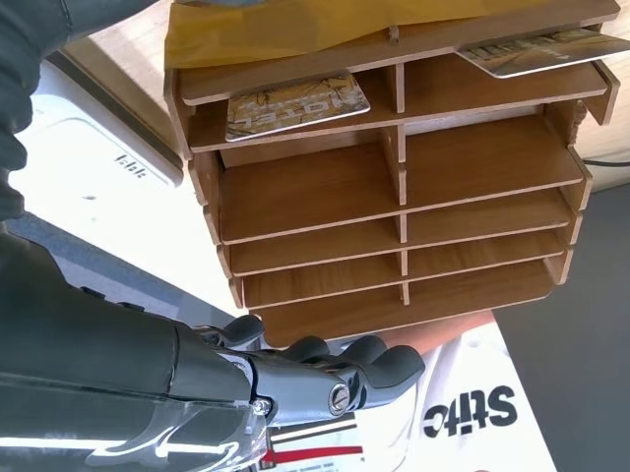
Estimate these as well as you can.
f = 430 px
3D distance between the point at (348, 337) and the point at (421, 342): 57.3 cm
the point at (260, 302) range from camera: 26.0 cm
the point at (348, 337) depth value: 27.9 cm
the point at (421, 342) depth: 80.5 cm
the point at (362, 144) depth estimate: 26.3 cm
